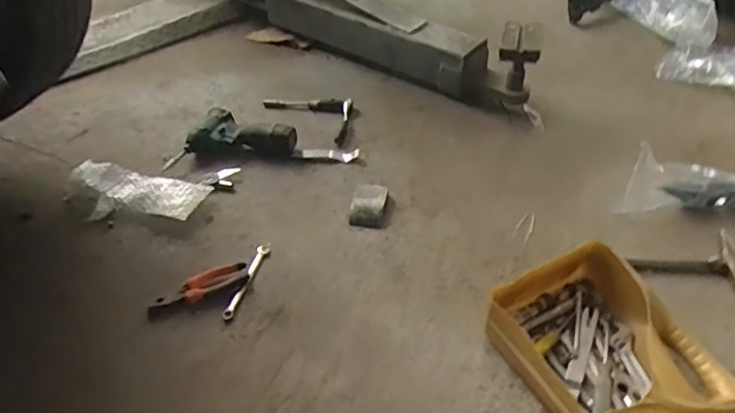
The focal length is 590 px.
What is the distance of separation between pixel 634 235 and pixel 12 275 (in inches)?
39.84

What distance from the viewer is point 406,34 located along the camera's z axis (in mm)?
1344

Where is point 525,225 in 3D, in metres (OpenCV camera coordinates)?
(0.273, 0.033, 1.012)

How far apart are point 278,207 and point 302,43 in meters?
0.623

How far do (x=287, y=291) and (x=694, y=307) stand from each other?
2.024 ft

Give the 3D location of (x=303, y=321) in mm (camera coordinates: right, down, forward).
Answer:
(-96, 173, 881)

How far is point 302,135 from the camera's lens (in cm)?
124.5

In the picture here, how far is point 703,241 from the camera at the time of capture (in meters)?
1.000

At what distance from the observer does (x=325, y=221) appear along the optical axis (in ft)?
3.386

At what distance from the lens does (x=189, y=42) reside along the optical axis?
65.89 inches

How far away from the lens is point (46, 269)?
91.1cm

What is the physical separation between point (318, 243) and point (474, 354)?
12.83 inches

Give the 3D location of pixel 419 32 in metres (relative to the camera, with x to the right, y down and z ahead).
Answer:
(0.117, -0.394, 1.323)

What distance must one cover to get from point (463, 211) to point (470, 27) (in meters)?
0.760

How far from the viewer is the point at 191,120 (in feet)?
4.367

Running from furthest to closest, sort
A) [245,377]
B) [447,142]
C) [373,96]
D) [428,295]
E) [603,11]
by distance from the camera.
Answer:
1. [603,11]
2. [373,96]
3. [447,142]
4. [428,295]
5. [245,377]

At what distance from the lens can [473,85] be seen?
1287 mm

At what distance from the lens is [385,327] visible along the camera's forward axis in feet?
2.875

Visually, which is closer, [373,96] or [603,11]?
[373,96]

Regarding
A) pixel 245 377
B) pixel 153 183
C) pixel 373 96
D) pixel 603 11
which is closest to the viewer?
pixel 245 377

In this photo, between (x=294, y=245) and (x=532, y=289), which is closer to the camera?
(x=532, y=289)

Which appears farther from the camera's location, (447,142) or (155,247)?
(447,142)

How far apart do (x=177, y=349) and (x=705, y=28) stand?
1456 mm
